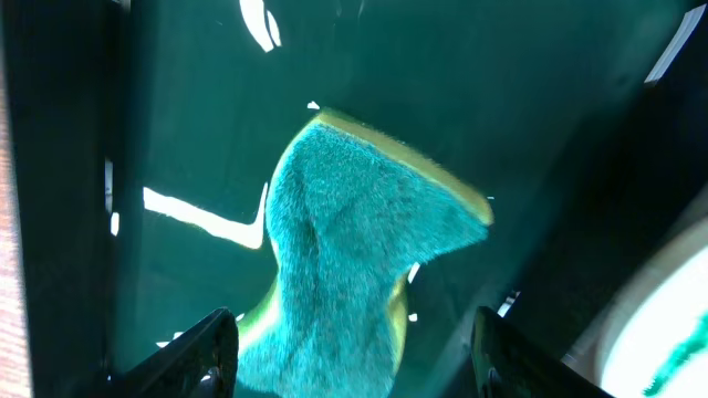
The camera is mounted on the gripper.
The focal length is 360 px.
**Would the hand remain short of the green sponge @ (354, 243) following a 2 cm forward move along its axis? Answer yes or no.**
yes

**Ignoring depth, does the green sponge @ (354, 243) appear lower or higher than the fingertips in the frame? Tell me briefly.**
The green sponge @ (354, 243) is higher in the frame.

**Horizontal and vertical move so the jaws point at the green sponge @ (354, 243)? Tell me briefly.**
Just 0.1 cm to the right and 0.7 cm up.

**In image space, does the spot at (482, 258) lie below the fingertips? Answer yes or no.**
No.

